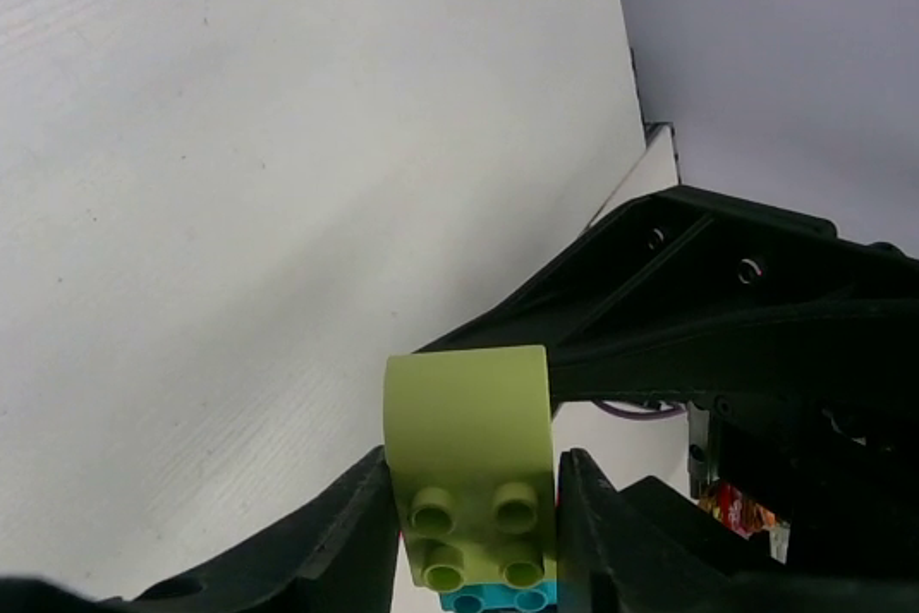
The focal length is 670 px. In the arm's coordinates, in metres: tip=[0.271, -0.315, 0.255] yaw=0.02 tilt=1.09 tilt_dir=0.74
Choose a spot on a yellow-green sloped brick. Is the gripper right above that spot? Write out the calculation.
Yellow-green sloped brick: pixel (468, 445)
Spot straight below the gripper: (30, 345)
Gap right in the picture: about -0.015 m, ignoring height (the point only appears right of the landing spot because of the viewpoint)
Gap up in the picture: about 0.011 m, ignoring height (the point only appears below the landing spot because of the viewpoint)
Picture right, in the arm's axes = (cos(yaw), sin(yaw)) = (cos(0.02), sin(0.02)) = (1.000, 0.020)
Picture up, in the arm's axes = (-sin(yaw), cos(yaw)) = (-0.020, 1.000)
Move = gap right * picture right + gap up * picture up = -0.015 * (1.000, 0.020) + 0.011 * (-0.020, 1.000) = (-0.015, 0.011) m
Target = tip + move = (0.271, -0.315) + (-0.015, 0.011) = (0.256, -0.304) m
Length of the move = sqrt((-0.015)^2 + 0.011^2) = 0.019 m
Lined up (within 0.02 m)? 0.019 < 0.02, so yes
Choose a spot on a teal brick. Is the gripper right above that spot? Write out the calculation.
Teal brick: pixel (499, 600)
Spot straight below the gripper: (30, 345)
Gap right in the picture: about 0.003 m
Gap up in the picture: about -0.034 m
Picture right, in the arm's axes = (cos(yaw), sin(yaw)) = (cos(0.02), sin(0.02)) = (1.000, 0.020)
Picture up, in the arm's axes = (-sin(yaw), cos(yaw)) = (-0.020, 1.000)
Move = gap right * picture right + gap up * picture up = 0.003 * (1.000, 0.020) + (-0.034) * (-0.020, 1.000) = (0.004, -0.034) m
Target = tip + move = (0.271, -0.315) + (0.004, -0.034) = (0.275, -0.349) m
Length of the move = sqrt(0.004^2 + (-0.034)^2) = 0.034 m
Lined up (within 0.02 m)? 0.034 >= 0.02, so no
